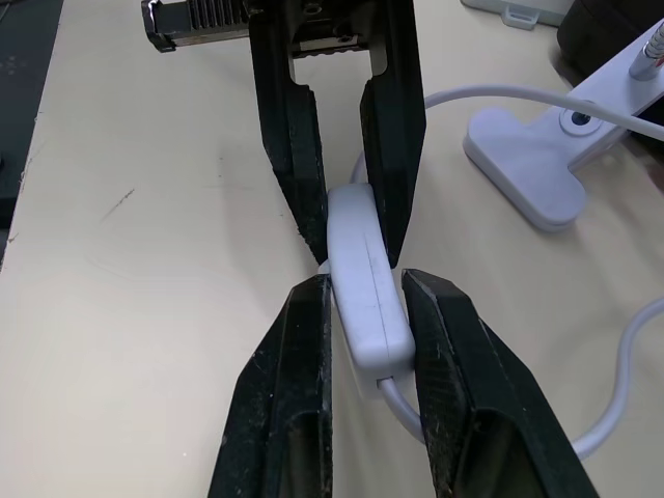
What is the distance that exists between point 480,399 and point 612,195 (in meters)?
0.217

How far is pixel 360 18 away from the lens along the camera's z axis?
0.388 ft

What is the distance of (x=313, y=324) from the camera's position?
0.075m

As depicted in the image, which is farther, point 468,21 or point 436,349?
point 468,21

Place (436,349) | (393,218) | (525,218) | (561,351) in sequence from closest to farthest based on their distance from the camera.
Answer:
(436,349) → (393,218) → (561,351) → (525,218)

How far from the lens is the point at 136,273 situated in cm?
16.9

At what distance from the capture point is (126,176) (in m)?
0.189

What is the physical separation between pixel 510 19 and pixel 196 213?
24.9cm

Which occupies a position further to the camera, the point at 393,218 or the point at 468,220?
the point at 468,220

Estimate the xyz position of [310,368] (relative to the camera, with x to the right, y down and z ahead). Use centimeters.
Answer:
(-0.3, 2.0, 6.7)

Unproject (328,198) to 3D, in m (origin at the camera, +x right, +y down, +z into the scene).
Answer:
(0.000, -0.014, 0.115)

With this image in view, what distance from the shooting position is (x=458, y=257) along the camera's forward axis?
192 mm

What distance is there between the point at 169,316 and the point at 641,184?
25.8cm

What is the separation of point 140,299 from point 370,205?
107 millimetres

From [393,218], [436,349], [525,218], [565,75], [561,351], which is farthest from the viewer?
[565,75]

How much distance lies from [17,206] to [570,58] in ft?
1.031

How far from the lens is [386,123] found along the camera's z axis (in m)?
0.109

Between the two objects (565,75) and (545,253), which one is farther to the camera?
(565,75)

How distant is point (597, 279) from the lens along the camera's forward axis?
198mm

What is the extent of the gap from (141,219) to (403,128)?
12.7cm

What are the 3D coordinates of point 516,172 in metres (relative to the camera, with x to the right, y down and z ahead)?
(0.094, -0.038, 0.201)

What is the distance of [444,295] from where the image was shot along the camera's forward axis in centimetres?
8.0

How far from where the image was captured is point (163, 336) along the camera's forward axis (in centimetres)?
15.9
